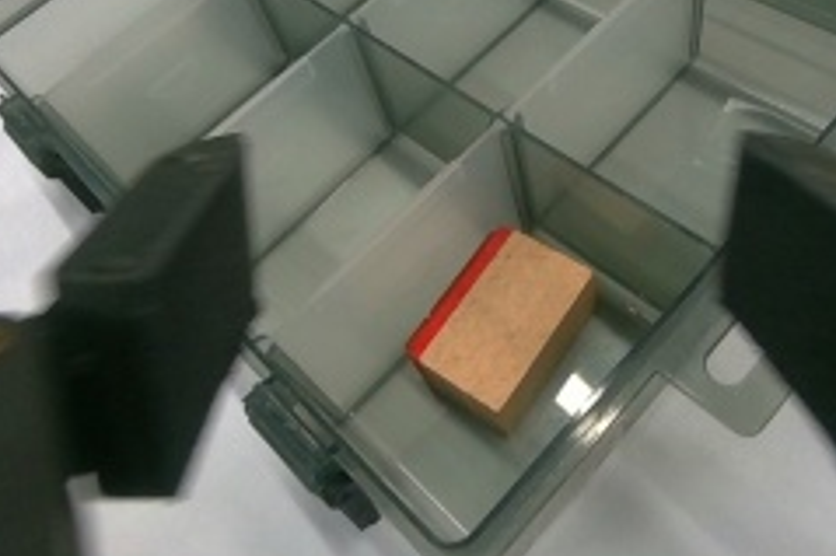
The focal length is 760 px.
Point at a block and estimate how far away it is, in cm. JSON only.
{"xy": [501, 323], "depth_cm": 15.2}
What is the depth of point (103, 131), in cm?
19.6
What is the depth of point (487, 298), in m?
0.155
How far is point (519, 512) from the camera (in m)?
0.110
